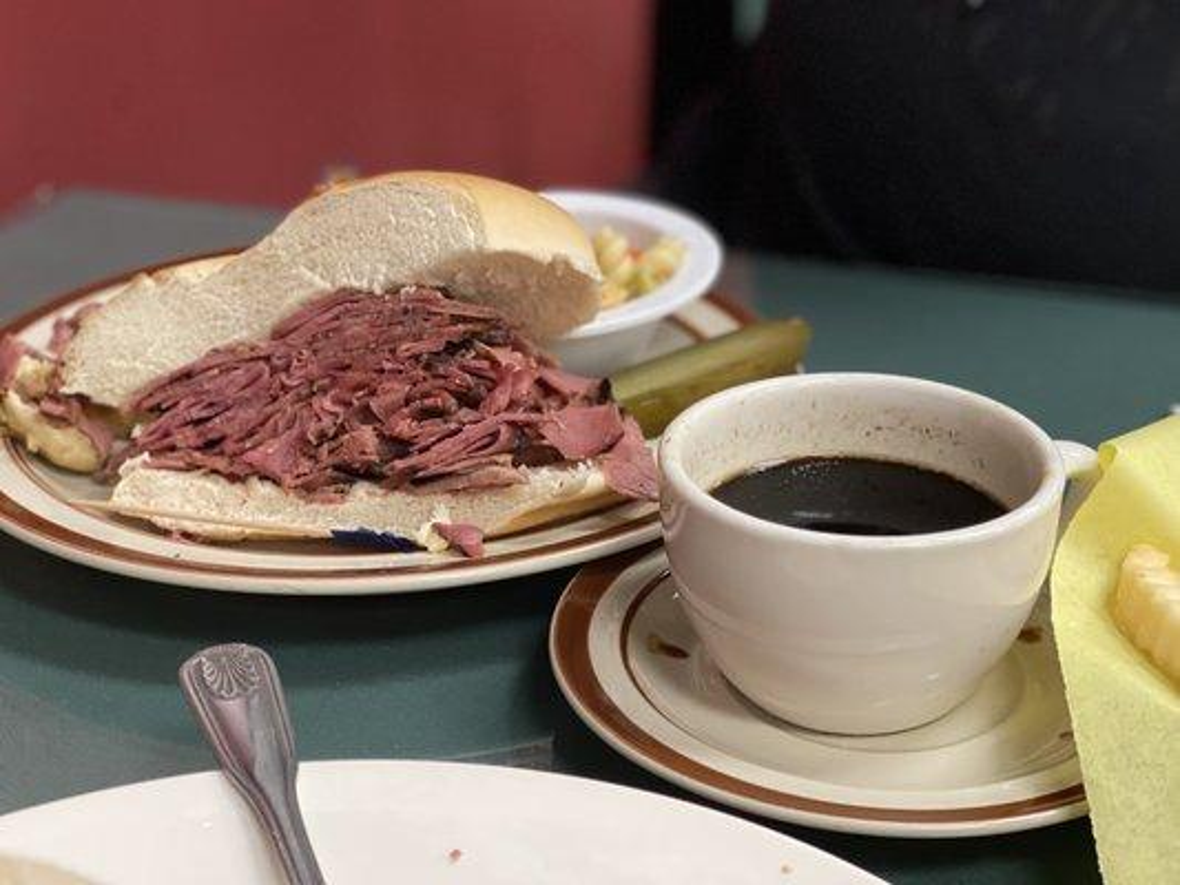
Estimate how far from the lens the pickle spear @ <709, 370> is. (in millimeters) Approximately 735 mm.
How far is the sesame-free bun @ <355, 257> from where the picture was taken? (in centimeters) It's 69.6 cm away.
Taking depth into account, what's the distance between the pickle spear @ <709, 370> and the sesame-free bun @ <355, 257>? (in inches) Roughly 4.5 in.
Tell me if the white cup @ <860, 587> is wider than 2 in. yes
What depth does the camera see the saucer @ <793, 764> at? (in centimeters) Its depth is about 56.3 cm.
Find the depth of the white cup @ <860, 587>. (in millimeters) Close to 549 mm.
